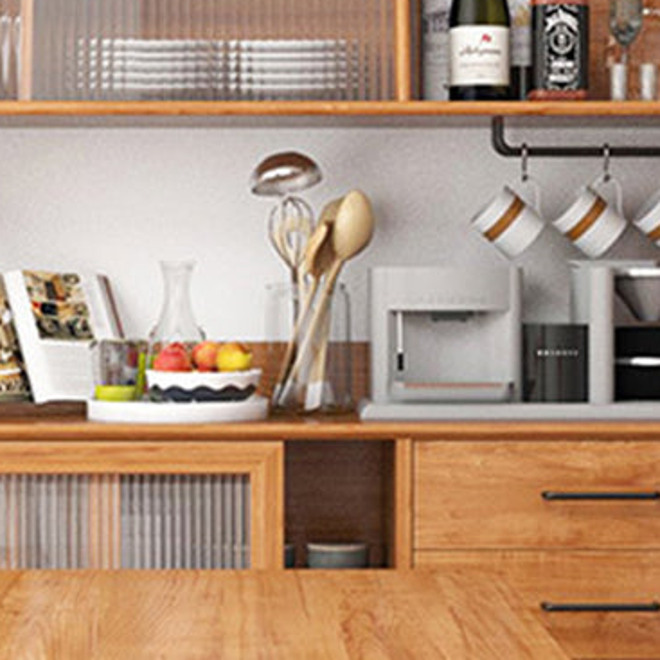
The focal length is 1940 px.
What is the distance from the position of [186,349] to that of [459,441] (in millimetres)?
528

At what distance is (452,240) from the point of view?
12.5 feet

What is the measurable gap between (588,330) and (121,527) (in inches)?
36.0

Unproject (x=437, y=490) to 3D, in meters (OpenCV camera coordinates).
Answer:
(0.18, 0.27, 3.34)

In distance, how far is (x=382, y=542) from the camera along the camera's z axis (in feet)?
12.3

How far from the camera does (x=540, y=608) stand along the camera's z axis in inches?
131

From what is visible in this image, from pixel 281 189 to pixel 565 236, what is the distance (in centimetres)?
57

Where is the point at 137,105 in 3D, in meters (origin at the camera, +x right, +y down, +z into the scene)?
(-0.34, -0.40, 3.45)

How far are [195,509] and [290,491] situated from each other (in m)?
0.42

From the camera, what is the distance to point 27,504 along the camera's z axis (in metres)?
3.36

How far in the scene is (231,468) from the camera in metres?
3.36

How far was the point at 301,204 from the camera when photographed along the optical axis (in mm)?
3703

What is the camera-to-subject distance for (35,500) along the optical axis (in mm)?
3359

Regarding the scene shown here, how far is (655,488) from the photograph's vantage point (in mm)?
3350

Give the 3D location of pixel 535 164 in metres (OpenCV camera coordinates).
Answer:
(0.40, -0.32, 3.82)

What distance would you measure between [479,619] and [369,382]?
178cm

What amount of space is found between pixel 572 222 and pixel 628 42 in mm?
349

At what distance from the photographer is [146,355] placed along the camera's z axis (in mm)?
3589
